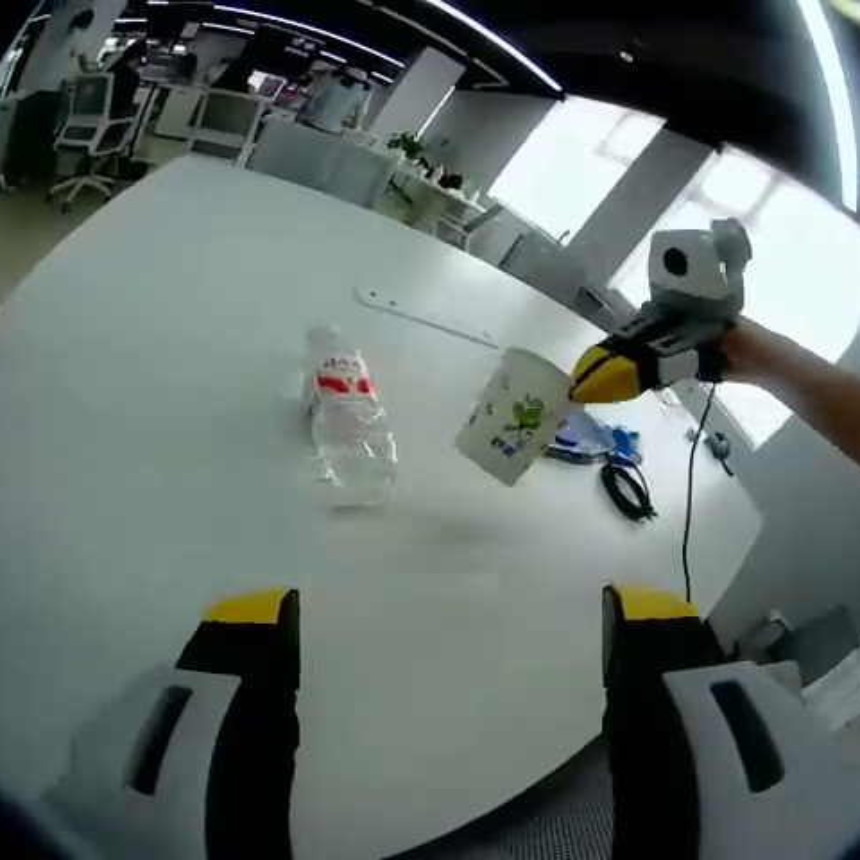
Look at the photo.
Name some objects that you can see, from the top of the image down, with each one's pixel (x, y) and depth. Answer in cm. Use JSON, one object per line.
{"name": "green potted plant", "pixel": [407, 142], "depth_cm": 275.2}
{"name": "white office chair", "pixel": [294, 153], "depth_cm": 80.8}
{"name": "white office chair", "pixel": [359, 176], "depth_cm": 95.8}
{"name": "white office chair", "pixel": [457, 233], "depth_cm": 272.7}
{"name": "blue plastic package", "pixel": [583, 438], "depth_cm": 57.5}
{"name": "clear plastic bottle", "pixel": [353, 441], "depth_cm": 26.4}

